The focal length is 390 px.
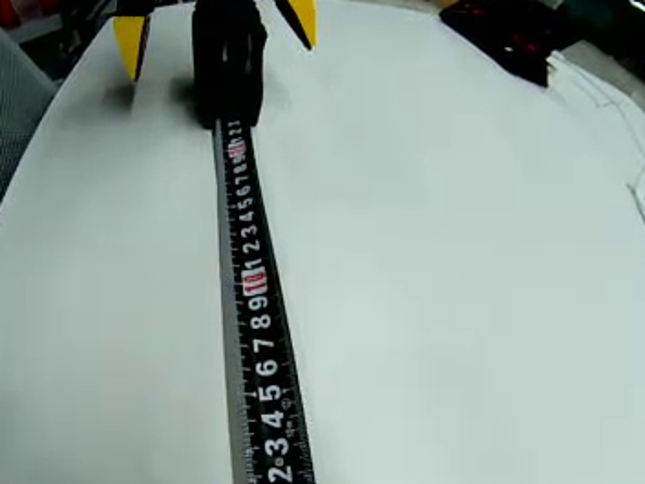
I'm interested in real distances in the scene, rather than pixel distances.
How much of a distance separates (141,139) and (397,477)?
0.811ft

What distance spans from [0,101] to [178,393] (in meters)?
0.31

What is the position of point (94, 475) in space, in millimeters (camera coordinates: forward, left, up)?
(107, 85, -85)

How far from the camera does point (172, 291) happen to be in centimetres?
16.5

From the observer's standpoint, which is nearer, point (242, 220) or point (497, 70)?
point (242, 220)

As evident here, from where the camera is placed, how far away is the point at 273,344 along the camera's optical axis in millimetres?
145

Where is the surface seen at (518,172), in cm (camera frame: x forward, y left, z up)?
(27.7, -15.5, 6.1)

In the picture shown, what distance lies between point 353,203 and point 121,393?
0.502ft

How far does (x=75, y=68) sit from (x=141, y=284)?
320mm

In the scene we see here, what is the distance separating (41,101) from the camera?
290mm

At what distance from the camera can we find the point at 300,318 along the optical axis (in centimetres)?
16.5

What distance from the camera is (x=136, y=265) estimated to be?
17.1 centimetres

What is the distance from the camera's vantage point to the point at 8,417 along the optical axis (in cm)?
11.1

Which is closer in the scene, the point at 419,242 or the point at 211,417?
the point at 211,417

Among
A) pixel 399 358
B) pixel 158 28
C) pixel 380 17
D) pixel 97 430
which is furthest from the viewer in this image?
pixel 380 17

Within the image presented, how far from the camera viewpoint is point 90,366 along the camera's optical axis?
13.5 cm

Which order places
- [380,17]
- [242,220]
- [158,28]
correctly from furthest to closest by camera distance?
[380,17], [158,28], [242,220]

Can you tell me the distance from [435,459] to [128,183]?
8.47 inches

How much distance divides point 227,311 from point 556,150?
1.124 feet

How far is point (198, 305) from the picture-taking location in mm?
162

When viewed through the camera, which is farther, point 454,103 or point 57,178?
point 454,103

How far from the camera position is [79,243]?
175 mm

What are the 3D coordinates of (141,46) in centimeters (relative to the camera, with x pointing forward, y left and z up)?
(22.0, 11.3, 14.1)
